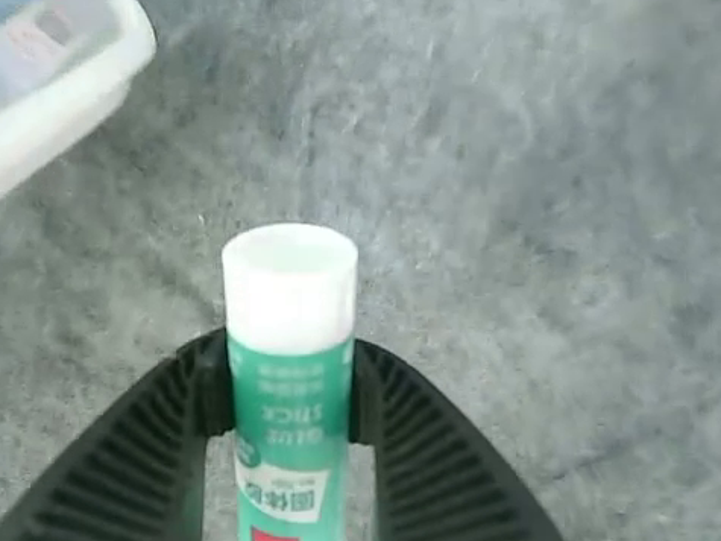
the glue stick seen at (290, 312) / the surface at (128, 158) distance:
6.6 inches
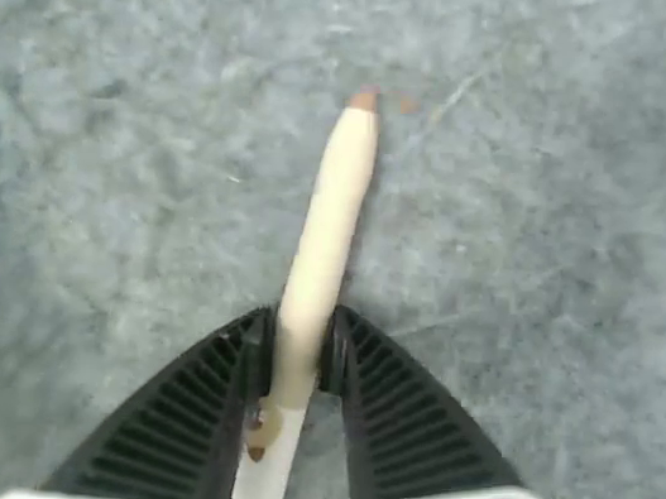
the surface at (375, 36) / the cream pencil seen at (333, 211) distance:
1.8 inches
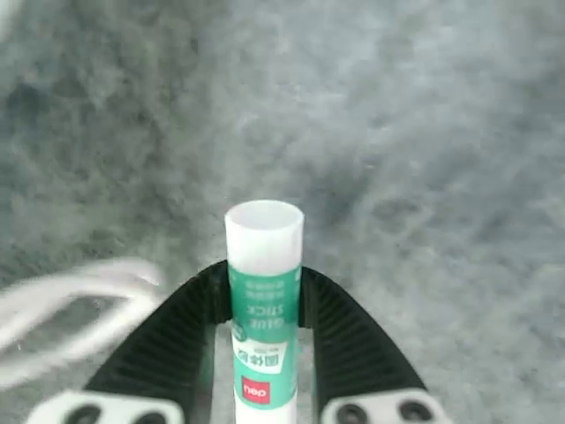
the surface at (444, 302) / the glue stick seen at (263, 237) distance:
3.2 inches
